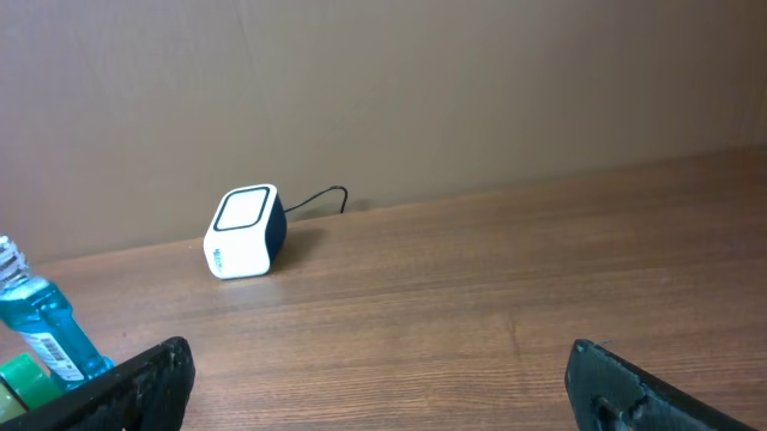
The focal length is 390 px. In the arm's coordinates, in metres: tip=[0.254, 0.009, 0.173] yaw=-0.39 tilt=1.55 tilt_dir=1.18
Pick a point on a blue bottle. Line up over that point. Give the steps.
Blue bottle: at (36, 307)
Going straight down, the gripper lands: below the picture
Gap right in the picture ≈ -0.292 m
Gap up in the picture ≈ 0.172 m
Picture right, in the arm's axes = (cos(yaw), sin(yaw)) = (cos(-0.39), sin(-0.39)) = (0.925, -0.380)
Picture up, in the arm's axes = (-sin(yaw), cos(yaw)) = (0.380, 0.925)
Move = gap right × picture right + gap up × picture up = -0.292 × (0.925, -0.380) + 0.172 × (0.380, 0.925) = (-0.205, 0.270) m
New position = tip + move = (0.254, 0.009) + (-0.205, 0.270) = (0.049, 0.279) m
Distance to move = √((-0.205)² + 0.270²) = 0.339 m
Lined up before moving (within 0.02 m)? 0.339 ≥ 0.02, so no
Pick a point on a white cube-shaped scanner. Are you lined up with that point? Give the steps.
White cube-shaped scanner: at (243, 240)
Going straight down, the gripper lands: below the picture
Gap right in the picture ≈ -0.207 m
Gap up in the picture ≈ 0.368 m
Picture right, in the arm's axes = (cos(yaw), sin(yaw)) = (cos(-0.39), sin(-0.39)) = (0.925, -0.380)
Picture up, in the arm's axes = (-sin(yaw), cos(yaw)) = (0.380, 0.925)
Move = gap right × picture right + gap up × picture up = -0.207 × (0.925, -0.380) + 0.368 × (0.380, 0.925) = (-0.052, 0.419) m
New position = tip + move = (0.254, 0.009) + (-0.052, 0.419) = (0.202, 0.428) m
Distance to move = √((-0.052)² + 0.419²) = 0.422 m
Lined up (within 0.02 m)? 0.422 ≥ 0.02, so no
